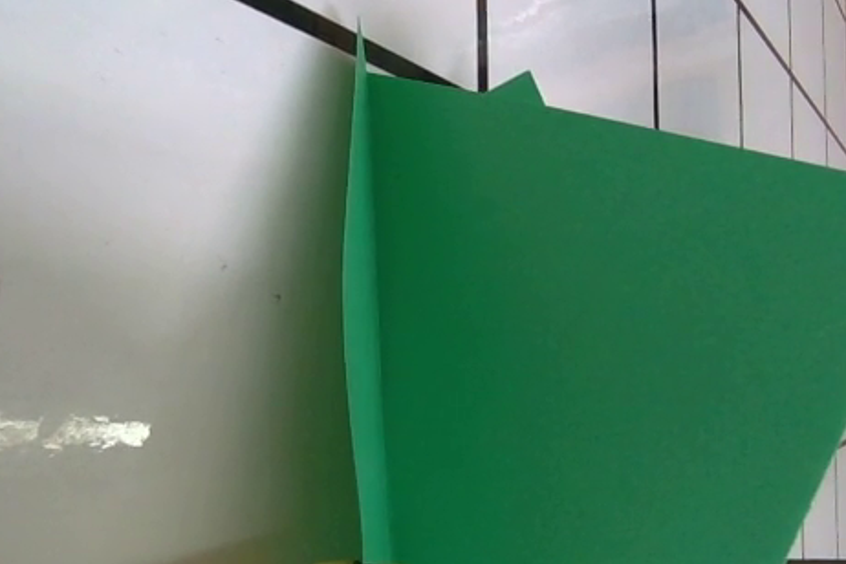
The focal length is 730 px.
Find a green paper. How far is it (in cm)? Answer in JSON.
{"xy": [618, 328], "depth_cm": 10.1}
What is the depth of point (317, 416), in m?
0.109
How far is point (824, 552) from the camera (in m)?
0.409
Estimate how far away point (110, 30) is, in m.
0.085
